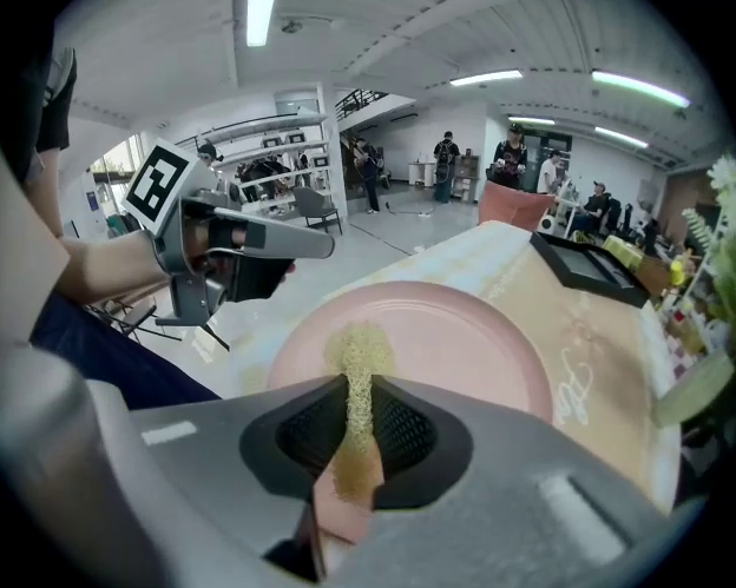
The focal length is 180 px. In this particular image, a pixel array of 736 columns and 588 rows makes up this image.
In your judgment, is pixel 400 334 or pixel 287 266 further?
pixel 400 334

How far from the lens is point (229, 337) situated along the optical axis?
1192mm

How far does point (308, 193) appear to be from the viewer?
6.391 feet

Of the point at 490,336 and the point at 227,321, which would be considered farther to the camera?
the point at 227,321

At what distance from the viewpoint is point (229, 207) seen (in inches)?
5.28

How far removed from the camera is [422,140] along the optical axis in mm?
3944

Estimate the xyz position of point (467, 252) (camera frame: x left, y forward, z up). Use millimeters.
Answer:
(-220, 358, 89)

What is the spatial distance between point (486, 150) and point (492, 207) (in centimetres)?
393.4

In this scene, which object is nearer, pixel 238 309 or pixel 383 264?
pixel 238 309

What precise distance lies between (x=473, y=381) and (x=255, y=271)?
251 millimetres

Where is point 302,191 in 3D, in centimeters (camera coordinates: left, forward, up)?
(81.4, 194.0, 128.0)

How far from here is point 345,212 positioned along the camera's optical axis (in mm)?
3321

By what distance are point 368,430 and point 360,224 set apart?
10.364 ft

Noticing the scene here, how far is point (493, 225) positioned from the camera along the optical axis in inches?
19.52

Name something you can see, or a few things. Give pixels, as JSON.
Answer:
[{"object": "sponge", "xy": [359, 344]}]

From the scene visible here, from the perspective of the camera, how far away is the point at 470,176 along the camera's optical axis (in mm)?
3807

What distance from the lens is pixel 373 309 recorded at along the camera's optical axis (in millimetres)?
228

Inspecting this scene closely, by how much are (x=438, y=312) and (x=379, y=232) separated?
2.596 m
